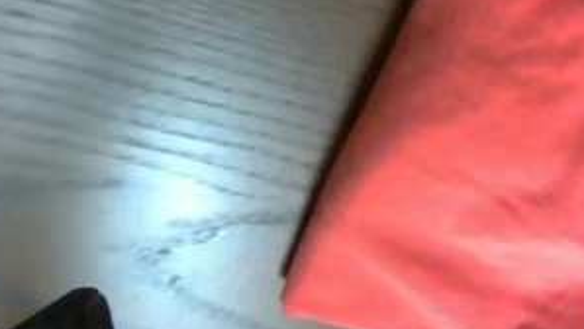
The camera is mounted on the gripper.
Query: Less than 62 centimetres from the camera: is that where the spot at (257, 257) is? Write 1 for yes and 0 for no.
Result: 1
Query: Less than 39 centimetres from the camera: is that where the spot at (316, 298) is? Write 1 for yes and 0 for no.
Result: 1
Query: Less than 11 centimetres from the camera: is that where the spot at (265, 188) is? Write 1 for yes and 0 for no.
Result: 0
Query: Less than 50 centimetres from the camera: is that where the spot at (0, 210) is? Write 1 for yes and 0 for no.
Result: 1
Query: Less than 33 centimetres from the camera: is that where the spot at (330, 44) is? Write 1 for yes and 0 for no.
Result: 1
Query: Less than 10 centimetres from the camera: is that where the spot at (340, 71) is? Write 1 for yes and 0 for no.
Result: 0
